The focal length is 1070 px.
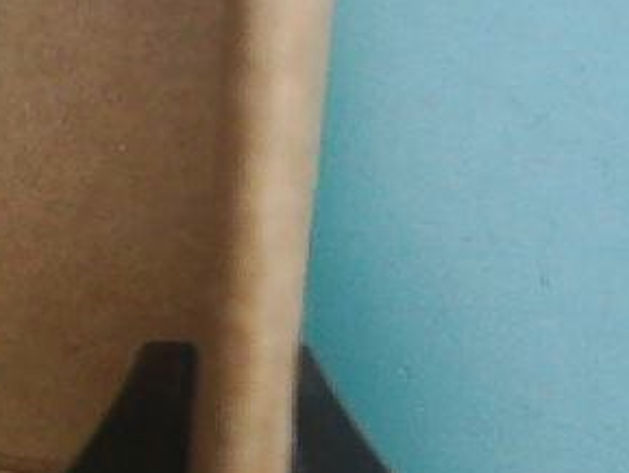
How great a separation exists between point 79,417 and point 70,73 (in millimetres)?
58

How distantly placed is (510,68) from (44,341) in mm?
185

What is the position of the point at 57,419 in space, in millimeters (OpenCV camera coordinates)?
(-43, 31, 183)

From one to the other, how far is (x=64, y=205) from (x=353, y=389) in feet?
0.527

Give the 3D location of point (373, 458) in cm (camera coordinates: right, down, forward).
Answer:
(0.5, 1.9, 9.7)

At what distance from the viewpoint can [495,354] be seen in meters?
0.318

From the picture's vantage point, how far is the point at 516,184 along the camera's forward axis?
31.8 cm

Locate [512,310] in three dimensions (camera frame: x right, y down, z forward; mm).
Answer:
(56, 21, 318)

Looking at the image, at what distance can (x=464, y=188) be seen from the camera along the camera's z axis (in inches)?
12.52

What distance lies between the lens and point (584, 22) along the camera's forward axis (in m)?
0.318

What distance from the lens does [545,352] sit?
318 mm

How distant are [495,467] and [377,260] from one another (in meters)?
0.066

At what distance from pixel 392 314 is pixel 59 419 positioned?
5.93 inches

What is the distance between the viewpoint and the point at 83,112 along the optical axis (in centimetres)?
17.0

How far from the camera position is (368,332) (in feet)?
1.043

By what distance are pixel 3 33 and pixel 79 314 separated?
0.048 meters

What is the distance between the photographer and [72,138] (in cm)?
17.1

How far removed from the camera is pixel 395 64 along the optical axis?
0.318 meters
